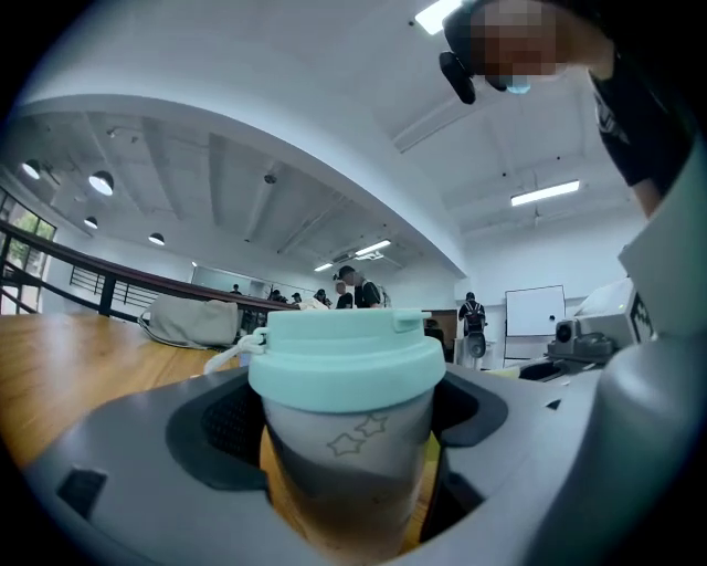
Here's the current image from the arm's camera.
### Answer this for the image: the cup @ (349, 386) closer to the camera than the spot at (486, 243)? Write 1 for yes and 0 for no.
1

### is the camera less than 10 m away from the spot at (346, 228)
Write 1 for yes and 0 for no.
1

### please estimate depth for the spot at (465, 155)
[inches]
73.5 in.

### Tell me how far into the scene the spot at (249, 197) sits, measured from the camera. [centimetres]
327.9 cm.

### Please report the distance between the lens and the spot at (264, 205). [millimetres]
3485 mm.

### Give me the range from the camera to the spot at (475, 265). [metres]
3.207 m.

